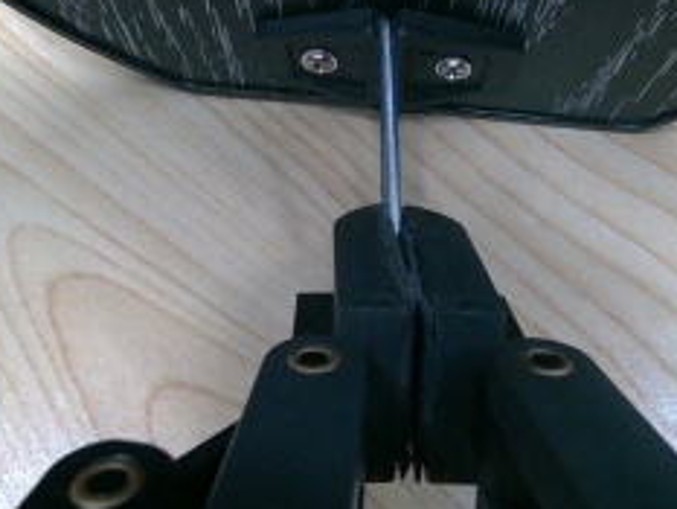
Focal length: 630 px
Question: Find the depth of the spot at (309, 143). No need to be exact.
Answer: 0.13 m

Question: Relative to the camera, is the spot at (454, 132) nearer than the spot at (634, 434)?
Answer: No

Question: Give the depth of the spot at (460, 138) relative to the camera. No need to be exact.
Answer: 0.13 m

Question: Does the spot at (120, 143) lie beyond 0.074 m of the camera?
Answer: Yes

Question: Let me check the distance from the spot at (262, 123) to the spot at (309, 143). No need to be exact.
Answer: 0.01 m

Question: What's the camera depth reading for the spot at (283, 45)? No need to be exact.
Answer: 0.09 m

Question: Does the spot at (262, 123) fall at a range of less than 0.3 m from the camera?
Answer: Yes

